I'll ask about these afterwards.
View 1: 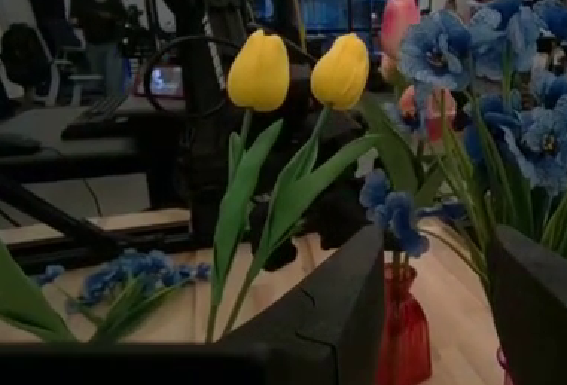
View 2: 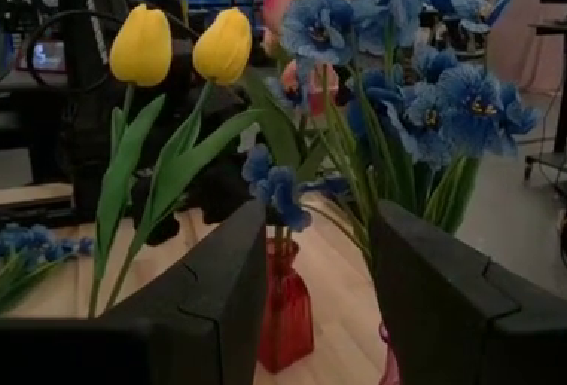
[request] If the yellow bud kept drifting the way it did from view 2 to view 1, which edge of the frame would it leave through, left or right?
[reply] right
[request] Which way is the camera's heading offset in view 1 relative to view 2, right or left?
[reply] left
